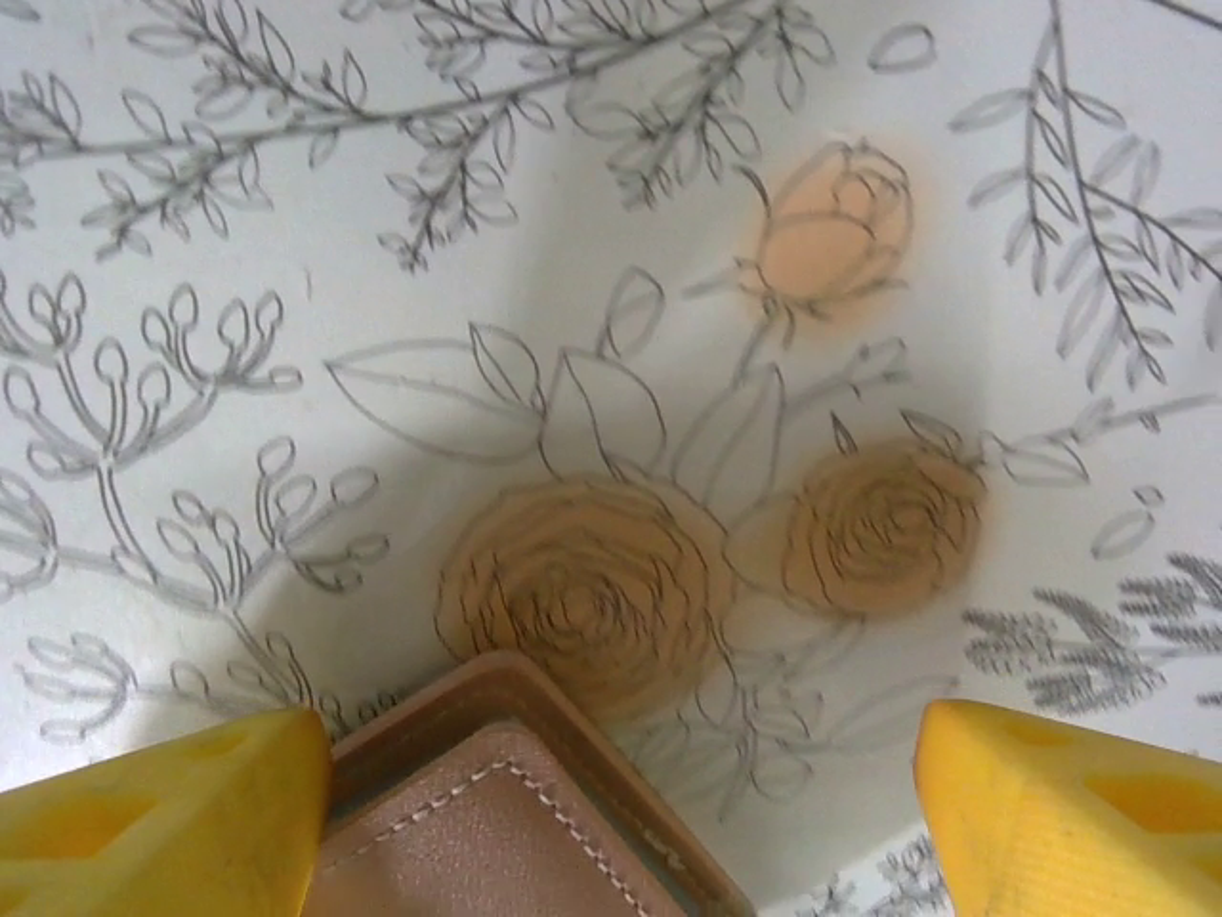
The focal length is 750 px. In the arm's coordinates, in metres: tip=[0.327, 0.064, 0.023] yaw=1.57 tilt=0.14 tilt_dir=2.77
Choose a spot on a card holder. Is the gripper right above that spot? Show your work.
Card holder: pixel (482, 801)
Spot straight below the gripper: (620, 684)
Gap right in the image ≈ -0.018 m
Gap up in the image ≈ -0.006 m
Image right, in the arm's axes = (cos(yaw), sin(yaw)) = (cos(1.57), sin(1.57)) = (0.001, 1.000)
Image up, in the arm's axes = (-sin(yaw), cos(yaw)) = (-1.000, 0.001)
Move = gap right × image right + gap up × image up = -0.018 × (0.001, 1.000) + (-0.006) × (-1.000, 0.001) = (0.006, -0.018) m
New position = tip + move = (0.327, 0.064) + (0.006, -0.018) = (0.333, 0.046) m
Length of the move = √(0.006² + (-0.018)²) = 0.019 m
Lined up (within 0.02 m)? 0.019 < 0.02, so yes
